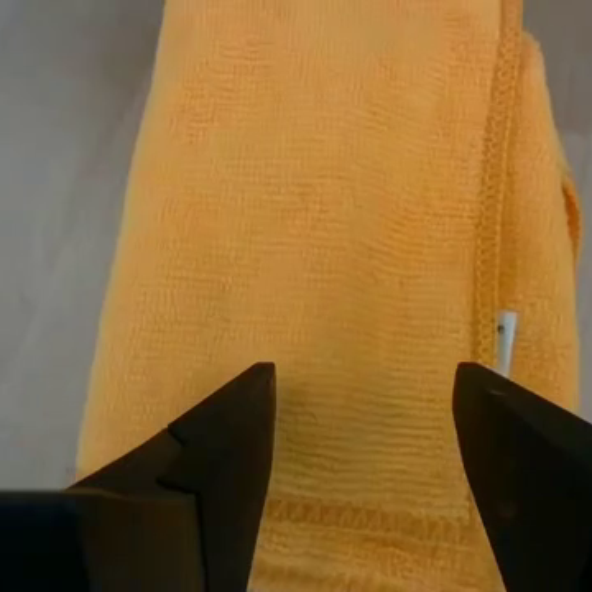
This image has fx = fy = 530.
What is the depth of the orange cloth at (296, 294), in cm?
12.6
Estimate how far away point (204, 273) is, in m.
0.12
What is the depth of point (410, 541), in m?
0.12
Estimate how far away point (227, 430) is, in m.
0.07
